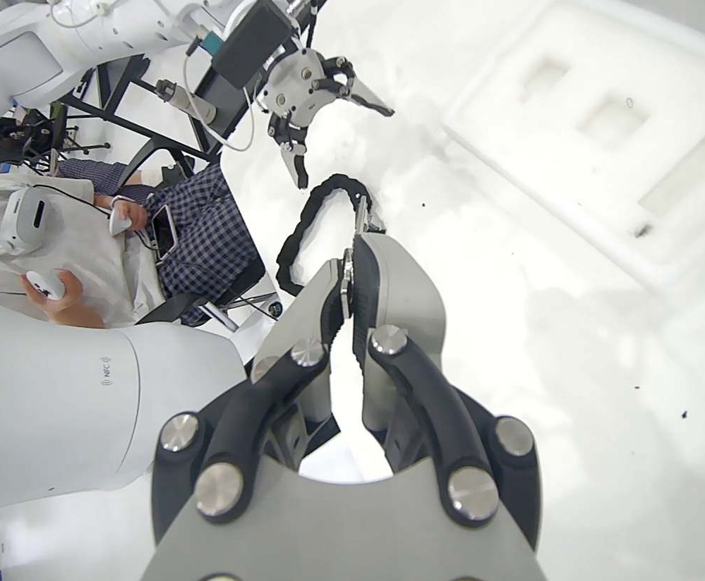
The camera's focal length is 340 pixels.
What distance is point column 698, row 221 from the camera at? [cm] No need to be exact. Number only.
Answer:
26
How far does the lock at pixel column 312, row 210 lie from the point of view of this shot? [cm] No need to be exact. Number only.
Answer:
55
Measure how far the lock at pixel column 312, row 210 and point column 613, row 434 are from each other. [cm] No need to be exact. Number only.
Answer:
48
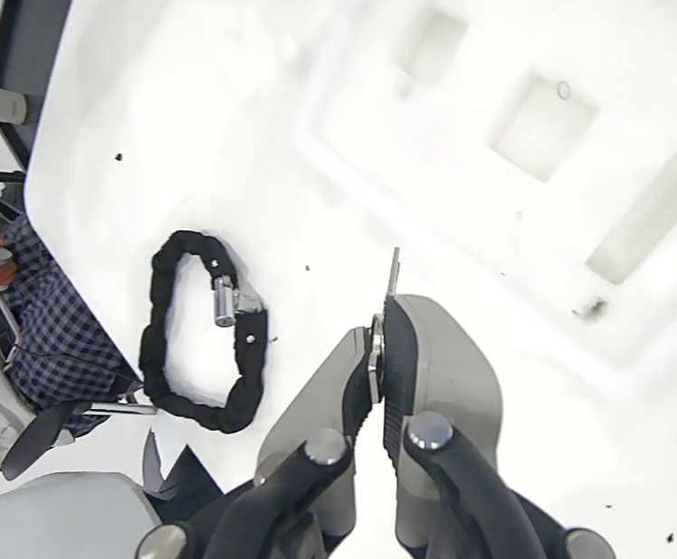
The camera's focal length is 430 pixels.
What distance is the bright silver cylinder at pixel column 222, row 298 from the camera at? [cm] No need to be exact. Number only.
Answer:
41
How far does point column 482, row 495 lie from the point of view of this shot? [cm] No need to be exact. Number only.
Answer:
7
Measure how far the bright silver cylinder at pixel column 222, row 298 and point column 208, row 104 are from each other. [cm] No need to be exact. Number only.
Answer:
19
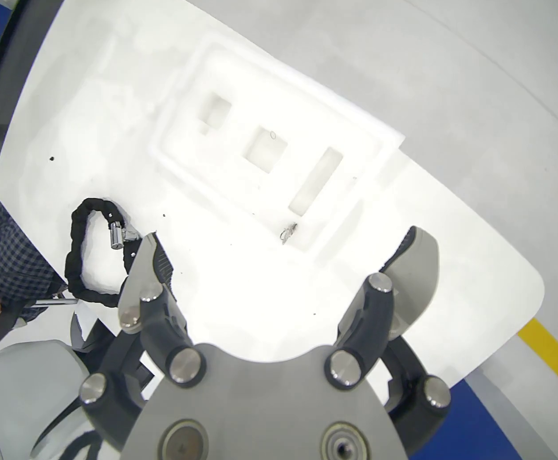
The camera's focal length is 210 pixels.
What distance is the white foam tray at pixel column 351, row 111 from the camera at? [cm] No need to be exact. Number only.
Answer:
25
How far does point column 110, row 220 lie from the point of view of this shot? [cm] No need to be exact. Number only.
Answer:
35
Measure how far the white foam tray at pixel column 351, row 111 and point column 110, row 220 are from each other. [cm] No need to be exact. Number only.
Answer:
42
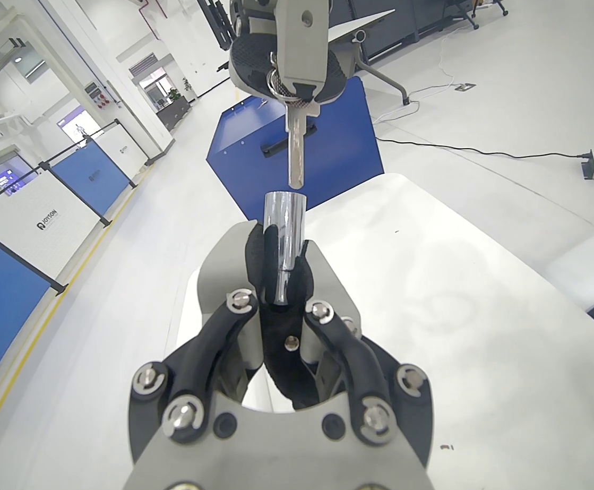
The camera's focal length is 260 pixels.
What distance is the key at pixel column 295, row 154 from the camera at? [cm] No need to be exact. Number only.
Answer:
13
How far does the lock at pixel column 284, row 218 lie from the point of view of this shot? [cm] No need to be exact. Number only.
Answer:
11
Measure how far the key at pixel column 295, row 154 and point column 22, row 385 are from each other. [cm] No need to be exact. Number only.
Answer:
293
